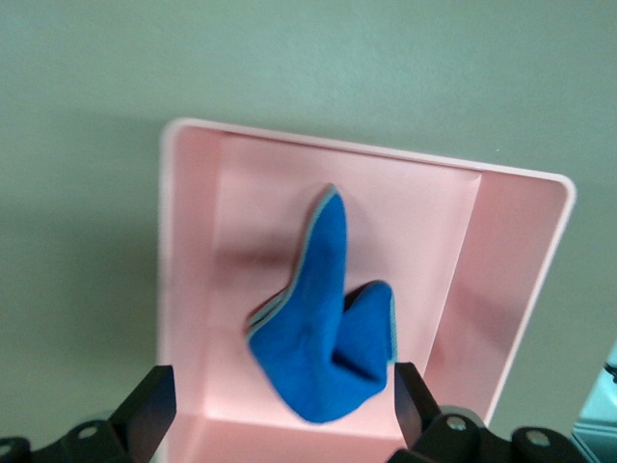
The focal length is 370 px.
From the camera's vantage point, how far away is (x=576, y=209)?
0.327 metres

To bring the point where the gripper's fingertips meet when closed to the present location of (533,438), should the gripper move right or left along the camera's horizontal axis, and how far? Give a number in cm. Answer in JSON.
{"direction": "right", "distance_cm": 6.8}

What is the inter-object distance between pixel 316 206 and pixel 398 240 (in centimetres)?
8.0

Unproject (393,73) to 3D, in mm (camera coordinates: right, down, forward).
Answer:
(65, -125, 291)

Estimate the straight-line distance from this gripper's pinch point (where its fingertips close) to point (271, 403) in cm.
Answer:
25.6

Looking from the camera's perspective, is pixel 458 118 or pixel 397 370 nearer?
pixel 397 370

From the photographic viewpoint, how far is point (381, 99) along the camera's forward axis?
29.7 cm

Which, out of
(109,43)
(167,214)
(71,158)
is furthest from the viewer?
(71,158)

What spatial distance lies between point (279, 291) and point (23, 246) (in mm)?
236

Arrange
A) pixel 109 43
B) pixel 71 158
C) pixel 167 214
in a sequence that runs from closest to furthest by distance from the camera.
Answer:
pixel 167 214
pixel 109 43
pixel 71 158

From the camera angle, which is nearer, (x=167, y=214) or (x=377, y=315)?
(x=167, y=214)

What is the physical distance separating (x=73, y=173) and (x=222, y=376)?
23.5 centimetres

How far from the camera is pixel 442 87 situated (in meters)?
0.294

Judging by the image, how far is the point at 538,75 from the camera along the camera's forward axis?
0.292 metres

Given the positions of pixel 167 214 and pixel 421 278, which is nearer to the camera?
pixel 167 214

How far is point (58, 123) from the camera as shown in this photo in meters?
0.302

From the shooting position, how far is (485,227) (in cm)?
30.7

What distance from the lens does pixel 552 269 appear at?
0.346m

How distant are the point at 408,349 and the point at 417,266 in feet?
0.297

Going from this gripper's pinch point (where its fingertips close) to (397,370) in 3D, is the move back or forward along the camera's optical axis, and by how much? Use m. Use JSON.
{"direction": "back", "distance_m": 0.023}

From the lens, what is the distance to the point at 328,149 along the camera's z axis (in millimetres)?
307

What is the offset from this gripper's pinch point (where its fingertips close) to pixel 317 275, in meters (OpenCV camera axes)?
(0.016, -0.026, 0.135)

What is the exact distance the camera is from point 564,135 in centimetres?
30.7

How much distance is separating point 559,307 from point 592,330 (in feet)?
0.149

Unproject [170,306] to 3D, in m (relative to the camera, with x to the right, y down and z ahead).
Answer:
(-0.093, 0.049, 0.247)

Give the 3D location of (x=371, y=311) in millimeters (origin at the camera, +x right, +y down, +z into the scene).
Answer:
(54, 69, 328)

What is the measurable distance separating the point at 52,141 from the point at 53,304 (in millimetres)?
156
